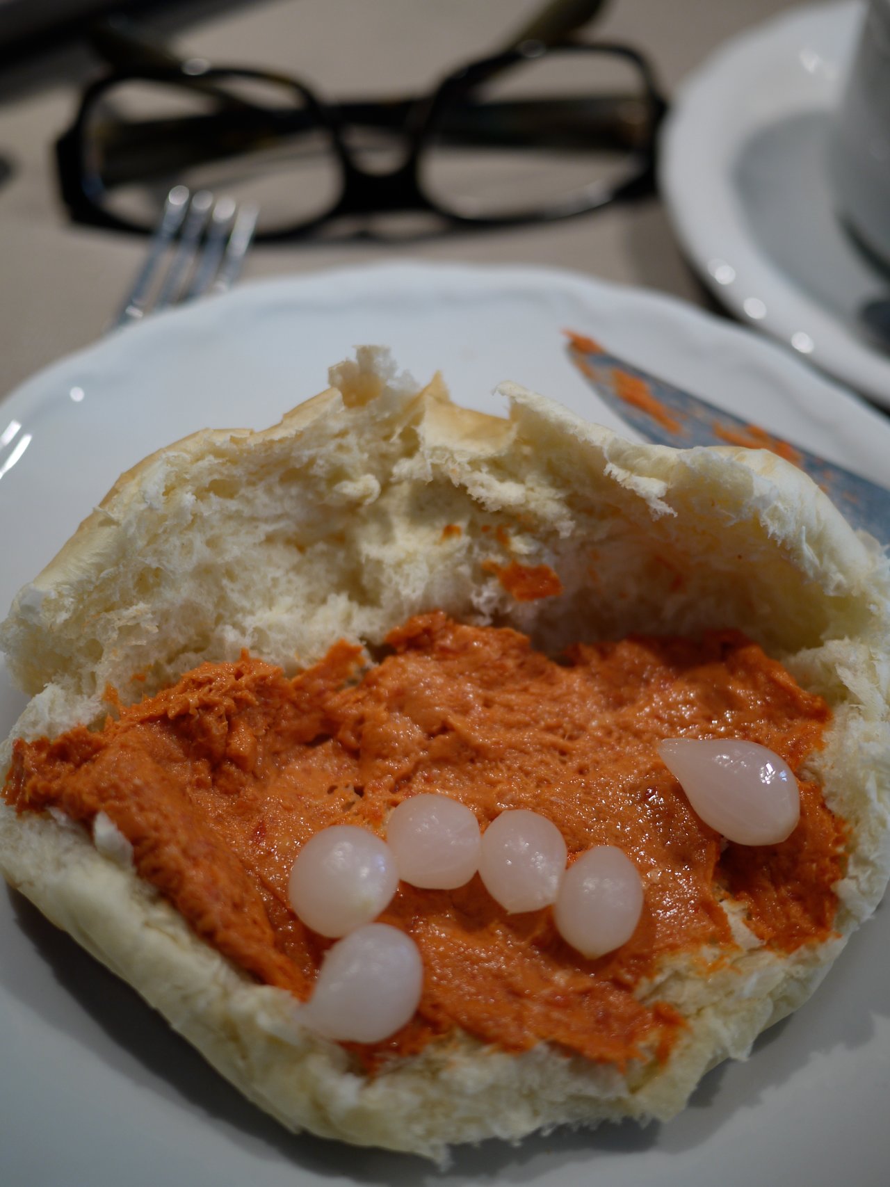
Which one's further back, point (648, 825) or the black eyeglasses?
The black eyeglasses.

Depth order question: does the glossy onion near (735, 787) come after the eyeglass frame going away from the camera?
Nope.

Find which of the fork near (194, 252) and point (555, 100) lies farther from the camera.
Point (555, 100).

depth from camera for point (690, 996)
17.6 cm.

Camera distance of the eyeglass lens near (211, 149)?
29.7 cm.

How far does point (514, 756) lie from the point of view of this shot?
18.9 cm.

